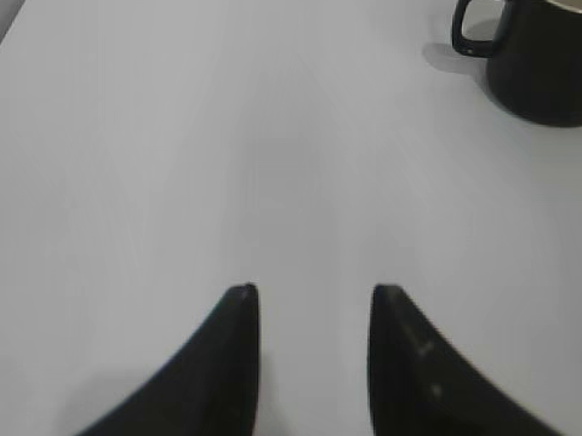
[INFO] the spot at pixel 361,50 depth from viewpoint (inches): 17.4
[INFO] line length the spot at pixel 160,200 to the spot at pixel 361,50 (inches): 7.6
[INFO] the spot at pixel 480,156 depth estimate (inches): 14.5
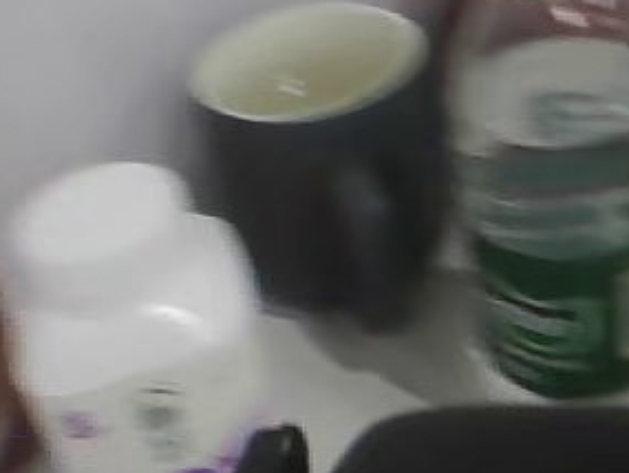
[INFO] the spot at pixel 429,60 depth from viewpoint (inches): 14.3
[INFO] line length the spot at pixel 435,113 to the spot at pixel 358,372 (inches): 3.6
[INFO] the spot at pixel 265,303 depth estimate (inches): 15.8
